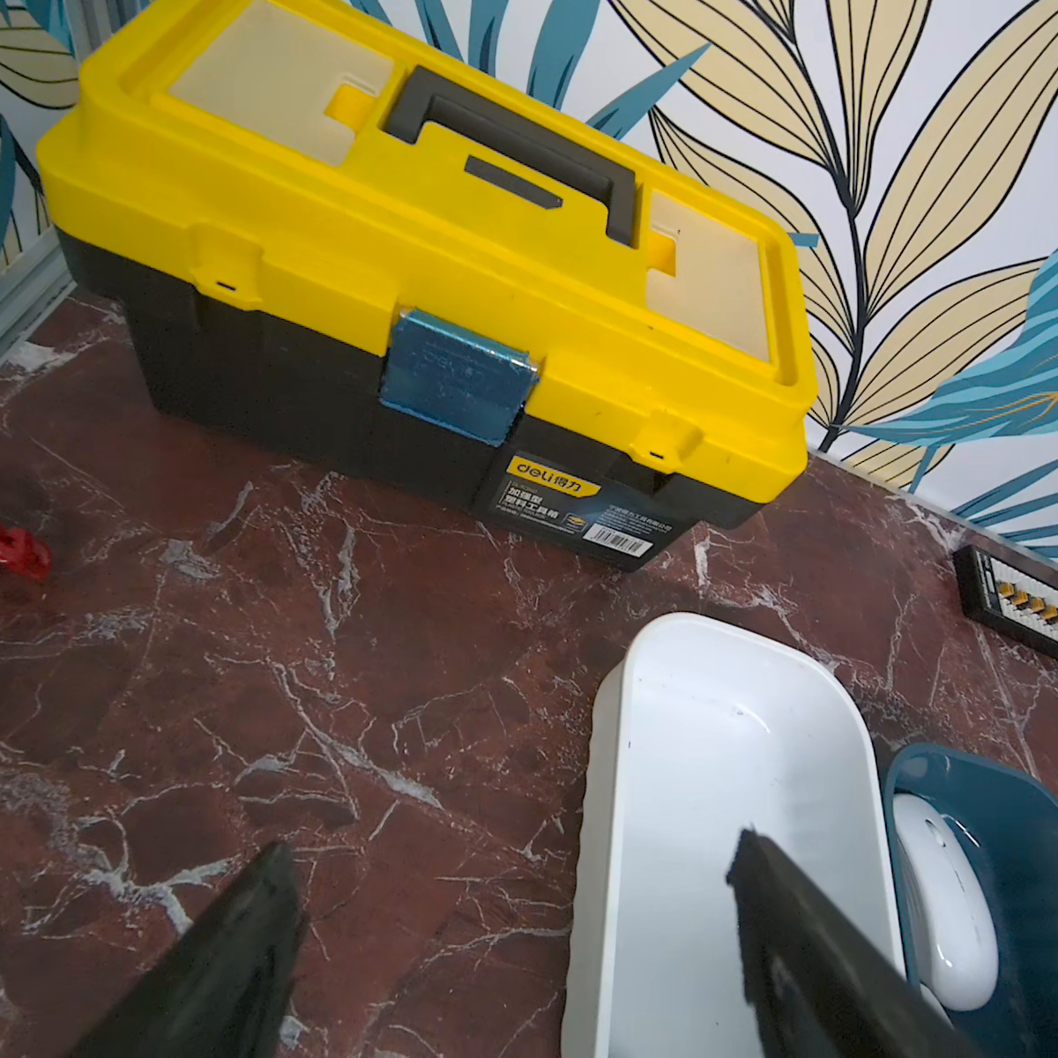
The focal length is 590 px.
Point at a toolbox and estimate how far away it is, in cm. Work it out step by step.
Location: (420, 284)
Endpoints: (45, 136), (814, 399)
Span in the image = √((814 − 45)² + (399 − 136)²) = 813 px
True span ≈ 33.7 cm
Depth = focal length × true span / span in the image = 590 × 33.7 / 813 = 24.5 cm
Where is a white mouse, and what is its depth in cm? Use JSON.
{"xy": [955, 942], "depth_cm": 35.3}
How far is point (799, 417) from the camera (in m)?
0.282
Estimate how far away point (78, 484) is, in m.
0.327
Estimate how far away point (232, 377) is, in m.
0.314
